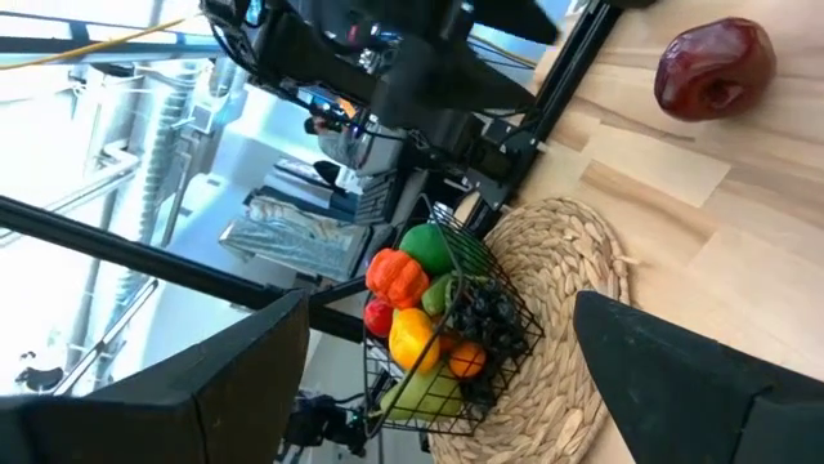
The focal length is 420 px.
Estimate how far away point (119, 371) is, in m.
4.644
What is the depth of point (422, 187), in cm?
95.5
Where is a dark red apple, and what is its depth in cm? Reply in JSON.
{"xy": [715, 67], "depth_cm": 30.4}
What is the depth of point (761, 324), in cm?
27.3
